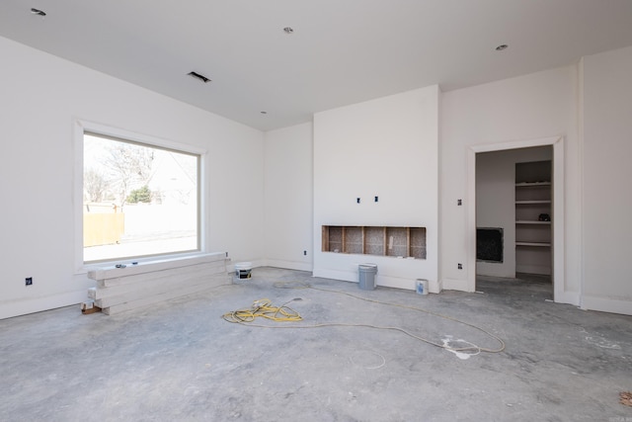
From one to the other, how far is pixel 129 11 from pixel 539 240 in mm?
7696

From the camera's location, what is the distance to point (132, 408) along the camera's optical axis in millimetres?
1757

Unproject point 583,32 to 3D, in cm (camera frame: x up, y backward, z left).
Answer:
(208, -319, -310)

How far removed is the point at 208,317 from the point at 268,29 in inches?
137

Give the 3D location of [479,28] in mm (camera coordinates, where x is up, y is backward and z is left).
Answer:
(2076, -3119, -1858)

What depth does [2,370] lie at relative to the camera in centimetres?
219

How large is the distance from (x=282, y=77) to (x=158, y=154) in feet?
9.01

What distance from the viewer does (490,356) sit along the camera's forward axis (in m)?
2.42

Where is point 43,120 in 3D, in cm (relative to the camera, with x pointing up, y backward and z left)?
(119, -360, 357)

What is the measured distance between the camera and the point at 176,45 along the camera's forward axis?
3.46 meters

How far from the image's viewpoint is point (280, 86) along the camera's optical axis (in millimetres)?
4574

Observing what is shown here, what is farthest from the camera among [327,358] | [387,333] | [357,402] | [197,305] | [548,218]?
[548,218]

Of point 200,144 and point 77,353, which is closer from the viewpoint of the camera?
point 77,353

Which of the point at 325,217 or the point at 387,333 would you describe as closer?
the point at 387,333

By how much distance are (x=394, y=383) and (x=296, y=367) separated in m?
0.77

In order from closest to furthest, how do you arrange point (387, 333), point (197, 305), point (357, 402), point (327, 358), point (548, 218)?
point (357, 402)
point (327, 358)
point (387, 333)
point (197, 305)
point (548, 218)

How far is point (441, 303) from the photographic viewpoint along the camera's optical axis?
389 centimetres

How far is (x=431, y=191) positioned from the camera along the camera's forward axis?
14.9 ft

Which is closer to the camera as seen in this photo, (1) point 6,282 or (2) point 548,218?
(1) point 6,282

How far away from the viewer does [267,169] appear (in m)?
7.02

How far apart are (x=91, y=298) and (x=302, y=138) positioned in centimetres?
480

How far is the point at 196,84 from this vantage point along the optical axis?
14.7 ft

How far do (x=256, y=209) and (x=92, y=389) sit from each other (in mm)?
5054
